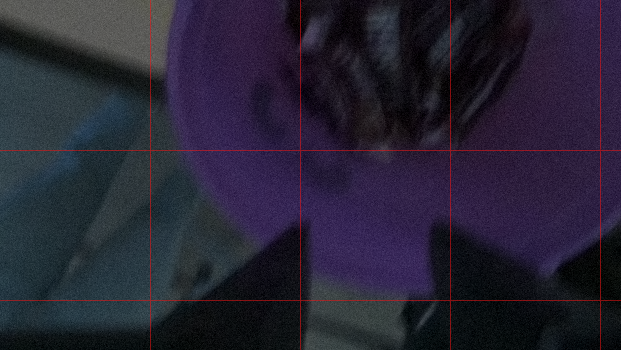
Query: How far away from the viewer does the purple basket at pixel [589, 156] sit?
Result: 13.5 cm
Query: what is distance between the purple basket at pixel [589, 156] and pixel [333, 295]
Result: 171.3 cm
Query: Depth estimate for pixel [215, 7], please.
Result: 12.6 cm
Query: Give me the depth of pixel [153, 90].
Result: 27.4 cm
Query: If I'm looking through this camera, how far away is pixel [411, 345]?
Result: 40.7 cm
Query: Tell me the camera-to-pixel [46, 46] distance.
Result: 27.0 cm
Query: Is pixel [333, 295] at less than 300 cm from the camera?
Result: yes
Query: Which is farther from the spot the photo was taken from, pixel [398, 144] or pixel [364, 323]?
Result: pixel [364, 323]
